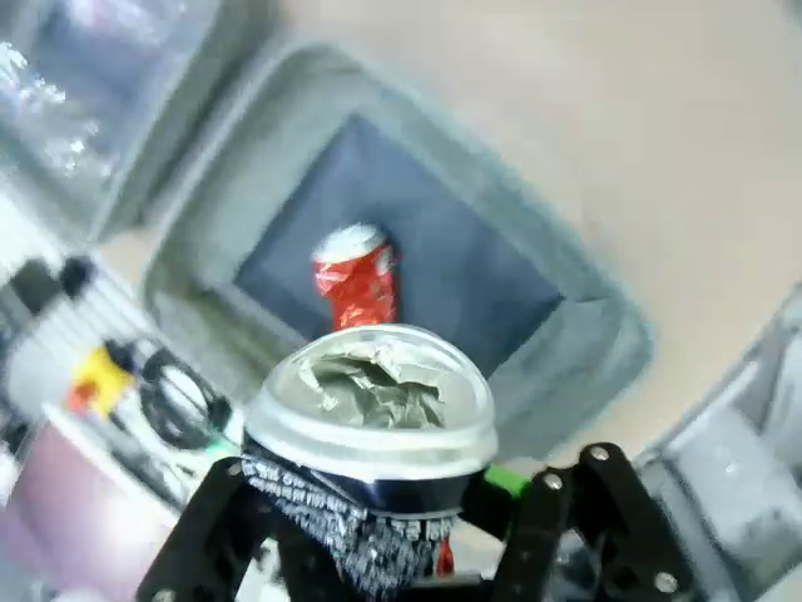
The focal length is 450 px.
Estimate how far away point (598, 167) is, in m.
0.30
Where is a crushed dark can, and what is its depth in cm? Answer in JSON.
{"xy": [369, 434], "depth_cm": 9.6}
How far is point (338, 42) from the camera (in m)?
0.29
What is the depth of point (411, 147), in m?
0.30
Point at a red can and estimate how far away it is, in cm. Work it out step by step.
Position in the image: (356, 280)
Endpoints: (315, 281), (394, 269)
Apparent size = √((394 - 315)² + (281 - 269)²) = 80 px
Actual size ≈ 5.5 cm
Depth = focal length × actual size / apparent size = 450 × 5.5 / 80 = 30.9 cm
